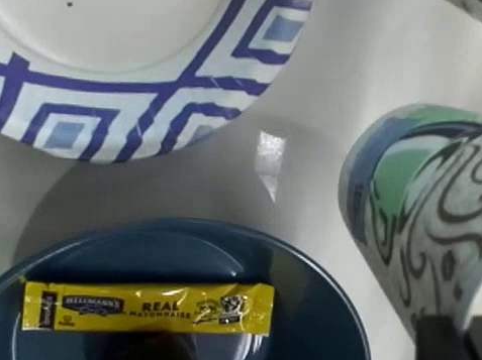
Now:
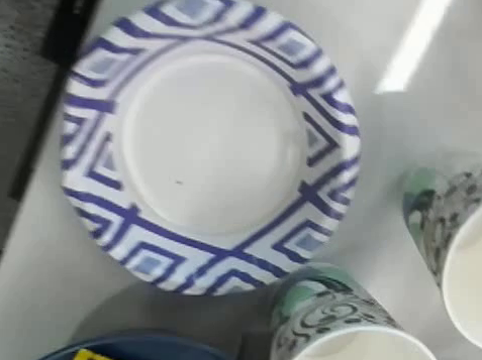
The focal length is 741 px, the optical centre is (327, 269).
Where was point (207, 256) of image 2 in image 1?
[147, 98]
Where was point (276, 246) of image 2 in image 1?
[238, 51]
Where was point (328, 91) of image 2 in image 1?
out of view
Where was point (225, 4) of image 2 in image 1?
out of view
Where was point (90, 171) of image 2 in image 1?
out of view
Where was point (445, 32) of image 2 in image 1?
out of view
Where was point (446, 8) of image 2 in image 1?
out of view
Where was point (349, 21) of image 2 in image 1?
out of view
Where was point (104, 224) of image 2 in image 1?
out of view
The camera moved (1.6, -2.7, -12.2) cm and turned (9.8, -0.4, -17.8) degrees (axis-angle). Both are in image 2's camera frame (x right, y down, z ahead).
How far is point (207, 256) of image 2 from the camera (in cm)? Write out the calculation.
Same point in image 1: (147, 98)
Lens distortion: small
Without the rotation = (147, 98) rotated by (-9.8, 0.4, 17.8) degrees = (197, 182)
Shift in y = 182 − 256 = -74 px
Pixels from centre = 182 − 269 = -87 px
Depth = (focal length × move down − pixels from centre × move ahead) / shift = (741 × (-2.7) − (-87) × (-12.2)) / (-74) = (-2000.7 − 1061.4) / (-74) = -3062.1 / (-74) = 41.4 cm
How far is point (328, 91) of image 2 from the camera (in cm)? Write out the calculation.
Same point in image 1: out of view, so can't triangulate
Estimated depth ≈ 39.3 cm
